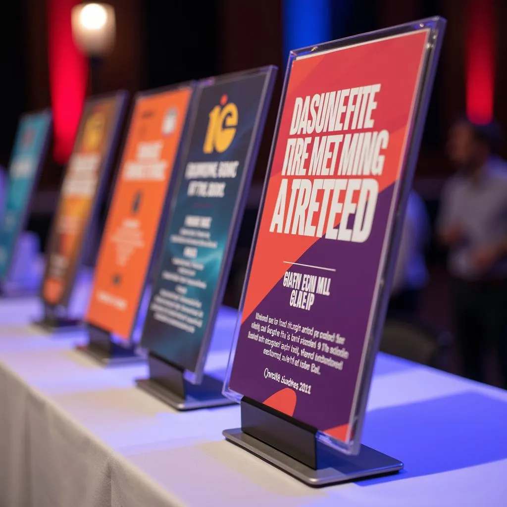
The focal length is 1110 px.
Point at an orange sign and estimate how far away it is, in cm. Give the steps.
Pixel: (136, 210)
Opposite edges: (106, 330), (167, 90)
Apparent size = sqrt((167 - 106)^2 + (330 - 90)^2) = 248 px
Actual size ≈ 25.0 cm
Distance = focal length * actual size / apparent size = 1110 * 25.0 / 248 = 111.9 cm
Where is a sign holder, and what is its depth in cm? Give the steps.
Pixel: (283, 428)
Opposite edges: (301, 478), (407, 24)
Apparent size = sqrt((407 - 301)^2 + (478 - 24)^2) = 466 px
Actual size ≈ 33.5 cm
Distance = focal length * actual size / apparent size = 1110 * 33.5 / 466 = 79.8 cm
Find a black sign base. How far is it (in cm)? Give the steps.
Pixel: (303, 448)
Opposite edges: (225, 430), (396, 471)
Apparent size = sqrt((396 - 225)^2 + (471 - 430)^2) = 176 px
Actual size ≈ 12.9 cm
Distance = focal length * actual size / apparent size = 1110 * 12.9 / 176 = 81.4 cm
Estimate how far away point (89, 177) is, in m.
1.286
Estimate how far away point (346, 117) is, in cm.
81.8
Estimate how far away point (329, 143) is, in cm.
82.8
